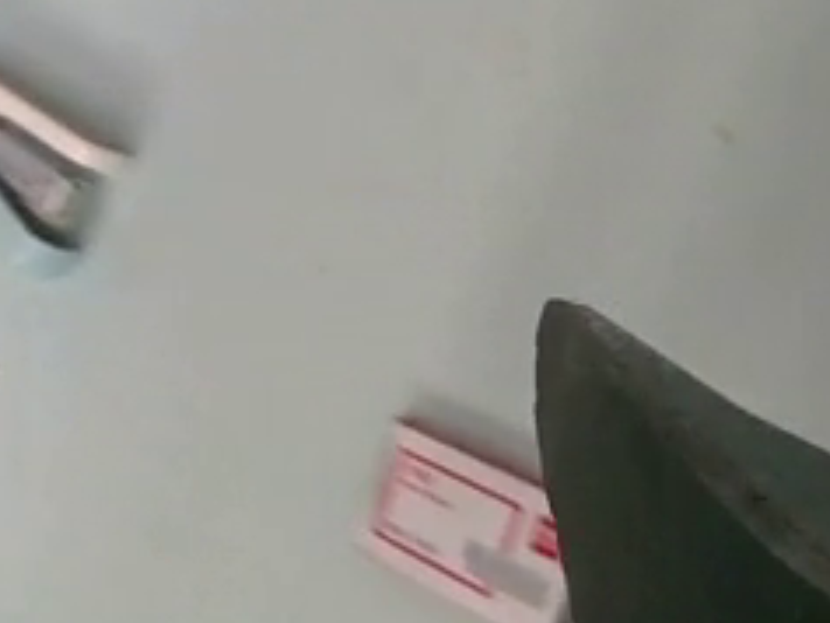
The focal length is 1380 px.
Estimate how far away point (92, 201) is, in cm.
50.6
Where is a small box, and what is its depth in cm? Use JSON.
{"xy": [464, 523], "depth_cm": 37.9}
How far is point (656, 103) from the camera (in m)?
0.383
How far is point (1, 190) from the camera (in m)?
0.506
